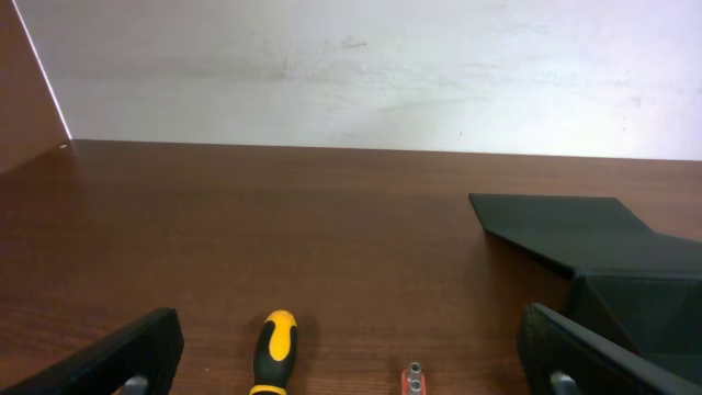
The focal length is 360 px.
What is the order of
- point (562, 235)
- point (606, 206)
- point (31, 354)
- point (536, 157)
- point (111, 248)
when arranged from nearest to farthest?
point (31, 354), point (111, 248), point (562, 235), point (606, 206), point (536, 157)

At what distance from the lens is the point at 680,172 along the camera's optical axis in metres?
0.57

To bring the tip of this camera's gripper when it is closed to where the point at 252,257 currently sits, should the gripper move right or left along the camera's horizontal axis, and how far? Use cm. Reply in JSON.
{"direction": "left", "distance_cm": 10.4}

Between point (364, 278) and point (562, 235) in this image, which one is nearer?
point (364, 278)

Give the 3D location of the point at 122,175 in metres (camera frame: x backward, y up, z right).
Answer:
(-0.531, 0.035, -0.346)

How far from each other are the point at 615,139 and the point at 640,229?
239 mm

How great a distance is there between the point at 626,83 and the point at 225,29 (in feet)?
2.07

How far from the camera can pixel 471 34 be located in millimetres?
529

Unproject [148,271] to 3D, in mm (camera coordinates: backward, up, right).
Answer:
(-356, -74, -205)

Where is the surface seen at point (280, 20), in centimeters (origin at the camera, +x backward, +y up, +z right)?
(-53.2, 26.8, -10.8)

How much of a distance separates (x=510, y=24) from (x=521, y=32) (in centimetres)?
2.1

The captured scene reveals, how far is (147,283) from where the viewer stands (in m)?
0.34

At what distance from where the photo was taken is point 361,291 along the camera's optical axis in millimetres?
338

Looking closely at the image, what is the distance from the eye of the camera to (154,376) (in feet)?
0.27

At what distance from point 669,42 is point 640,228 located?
0.31 m

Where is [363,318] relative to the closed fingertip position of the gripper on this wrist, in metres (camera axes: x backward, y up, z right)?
(-0.214, -0.071, 0.011)

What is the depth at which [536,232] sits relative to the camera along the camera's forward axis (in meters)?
0.42

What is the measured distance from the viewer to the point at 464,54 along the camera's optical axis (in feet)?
1.78

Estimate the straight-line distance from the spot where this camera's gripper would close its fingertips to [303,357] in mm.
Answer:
205

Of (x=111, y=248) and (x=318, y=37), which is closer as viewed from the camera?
(x=111, y=248)

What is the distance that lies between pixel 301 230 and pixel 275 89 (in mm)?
280

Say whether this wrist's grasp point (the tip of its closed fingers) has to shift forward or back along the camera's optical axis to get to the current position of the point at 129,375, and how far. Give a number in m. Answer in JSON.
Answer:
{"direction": "back", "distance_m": 0.021}

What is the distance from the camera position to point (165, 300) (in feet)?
1.06

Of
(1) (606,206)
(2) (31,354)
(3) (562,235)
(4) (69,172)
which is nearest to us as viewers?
(2) (31,354)

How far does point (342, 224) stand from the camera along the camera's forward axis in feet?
1.41

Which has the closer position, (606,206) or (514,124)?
(606,206)

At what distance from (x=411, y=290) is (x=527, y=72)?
16.31 inches
